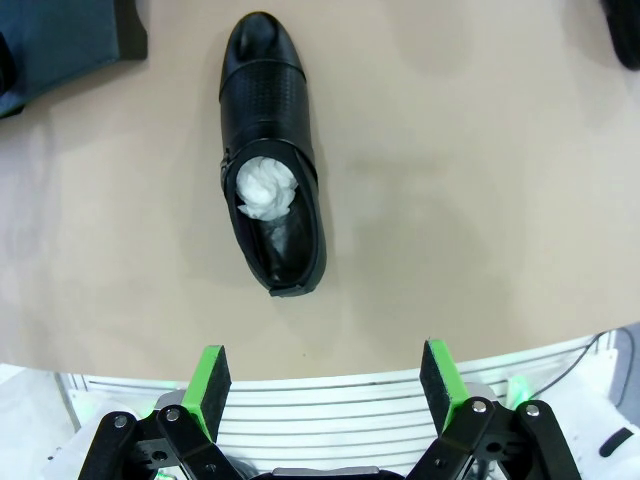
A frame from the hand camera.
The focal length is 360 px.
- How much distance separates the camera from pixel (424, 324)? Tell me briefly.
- Depth: 37.2 cm.
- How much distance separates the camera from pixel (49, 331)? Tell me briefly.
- Depth: 41.2 cm.
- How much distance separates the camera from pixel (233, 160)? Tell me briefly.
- Depth: 26.9 cm.
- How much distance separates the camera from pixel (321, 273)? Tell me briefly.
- Depth: 30.4 cm.
